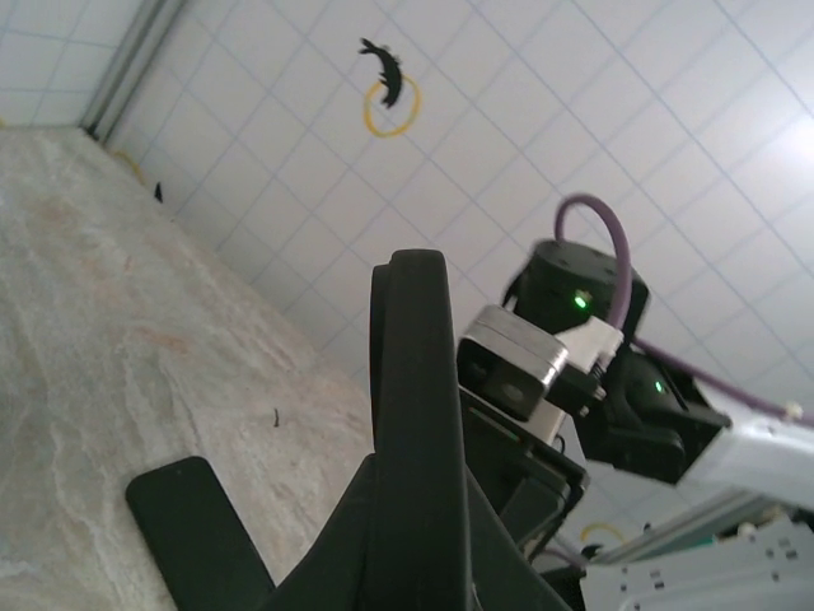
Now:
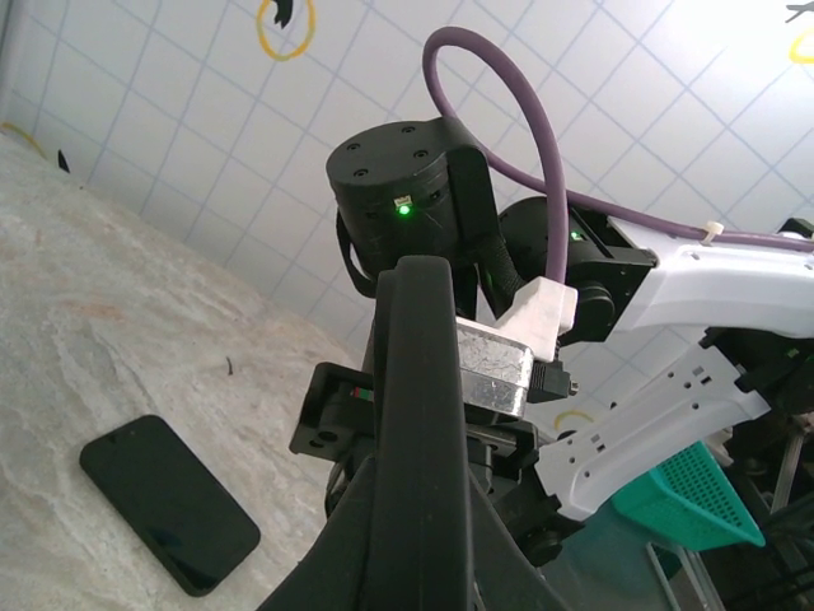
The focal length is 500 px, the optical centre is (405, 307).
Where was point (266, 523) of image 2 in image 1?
hidden
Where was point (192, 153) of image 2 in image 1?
[278, 205]
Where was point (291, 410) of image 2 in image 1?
[328, 474]
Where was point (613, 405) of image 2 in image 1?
[647, 526]
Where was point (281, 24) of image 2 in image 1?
[387, 106]
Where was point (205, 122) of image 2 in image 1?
[296, 180]
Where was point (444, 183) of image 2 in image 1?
moved
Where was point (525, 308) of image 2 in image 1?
moved
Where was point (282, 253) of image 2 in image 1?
[341, 312]
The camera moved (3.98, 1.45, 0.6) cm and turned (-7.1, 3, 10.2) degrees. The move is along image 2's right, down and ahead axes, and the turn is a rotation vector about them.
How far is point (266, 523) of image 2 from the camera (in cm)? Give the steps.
Same point in image 1: hidden, so can't triangulate
Depth ≈ 44.1 cm
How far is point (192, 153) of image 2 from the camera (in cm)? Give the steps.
Same point in image 1: (278, 205)
Lens distortion: small
Without the rotation = (278, 205) rotated by (7.1, -3, -10.2) degrees = (223, 165)
Parallax in x = 223 - 192 = 31 px
Pixels from centre = 223 - 405 = -182 px
Depth = (focal length * move right - pixels from centre * move ahead) / parallax = (500 * 3.98 - (-182) * 0.6) / 31 = (1990 - (-109.2)) / 31 = 2099.2 / 31 = 67.7 cm
